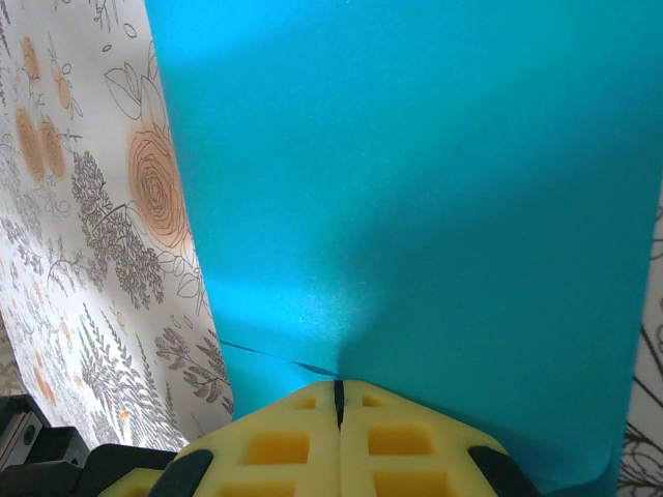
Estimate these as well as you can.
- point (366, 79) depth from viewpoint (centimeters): 6.8
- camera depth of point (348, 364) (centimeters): 9.0
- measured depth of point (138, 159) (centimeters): 13.6
